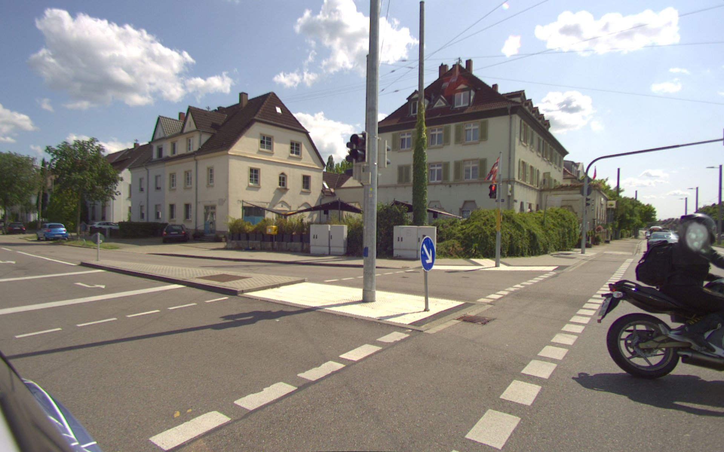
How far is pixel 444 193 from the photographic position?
1248 inches

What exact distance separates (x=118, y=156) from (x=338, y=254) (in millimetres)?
55887

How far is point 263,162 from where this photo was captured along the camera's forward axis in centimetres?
3256

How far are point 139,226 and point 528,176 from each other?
35.1 m

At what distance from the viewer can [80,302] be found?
289 inches

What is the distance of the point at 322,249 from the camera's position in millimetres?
19369

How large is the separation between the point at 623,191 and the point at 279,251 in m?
64.0

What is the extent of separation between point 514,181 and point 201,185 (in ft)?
85.0

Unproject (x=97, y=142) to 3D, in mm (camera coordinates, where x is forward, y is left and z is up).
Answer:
(28950, 19952, 6147)

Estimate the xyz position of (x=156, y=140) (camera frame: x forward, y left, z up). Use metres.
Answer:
(38.59, 20.50, 8.42)

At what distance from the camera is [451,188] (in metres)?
31.3

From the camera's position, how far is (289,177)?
1372 inches

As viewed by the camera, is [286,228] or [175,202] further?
[175,202]

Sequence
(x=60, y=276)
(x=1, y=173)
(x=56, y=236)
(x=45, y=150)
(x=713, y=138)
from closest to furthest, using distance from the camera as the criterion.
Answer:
1. (x=60, y=276)
2. (x=713, y=138)
3. (x=45, y=150)
4. (x=56, y=236)
5. (x=1, y=173)

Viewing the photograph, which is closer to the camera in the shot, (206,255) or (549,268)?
(549,268)

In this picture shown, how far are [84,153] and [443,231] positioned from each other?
27012 millimetres

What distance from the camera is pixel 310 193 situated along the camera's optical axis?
1452 inches

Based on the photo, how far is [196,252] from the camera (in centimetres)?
2145

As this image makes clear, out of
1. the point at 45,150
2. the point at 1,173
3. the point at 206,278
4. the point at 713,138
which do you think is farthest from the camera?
the point at 1,173

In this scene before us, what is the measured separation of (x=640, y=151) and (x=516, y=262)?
10.4m

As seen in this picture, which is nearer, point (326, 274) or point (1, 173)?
point (326, 274)

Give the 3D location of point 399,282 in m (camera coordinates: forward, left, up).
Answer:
(10.06, -1.16, -1.50)

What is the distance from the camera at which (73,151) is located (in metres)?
28.0
